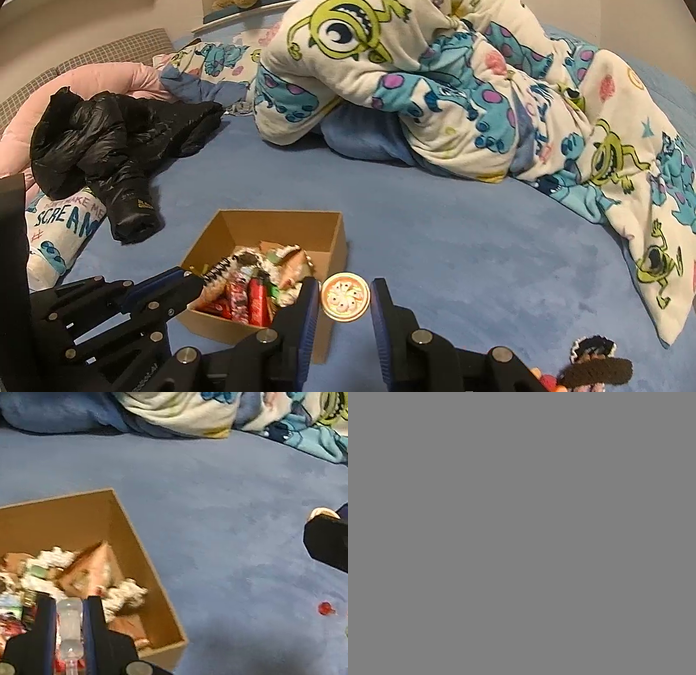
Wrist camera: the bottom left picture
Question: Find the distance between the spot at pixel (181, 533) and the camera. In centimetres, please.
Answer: approximately 41.0 centimetres

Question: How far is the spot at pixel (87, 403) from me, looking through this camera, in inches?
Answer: approximately 20.3 inches

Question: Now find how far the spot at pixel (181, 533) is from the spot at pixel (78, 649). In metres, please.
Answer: approximately 0.306 metres

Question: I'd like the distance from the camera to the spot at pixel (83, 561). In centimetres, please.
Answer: approximately 25.8 centimetres

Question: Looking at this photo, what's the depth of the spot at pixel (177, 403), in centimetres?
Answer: approximately 54.3 centimetres

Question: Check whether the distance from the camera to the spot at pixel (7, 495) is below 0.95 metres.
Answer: yep

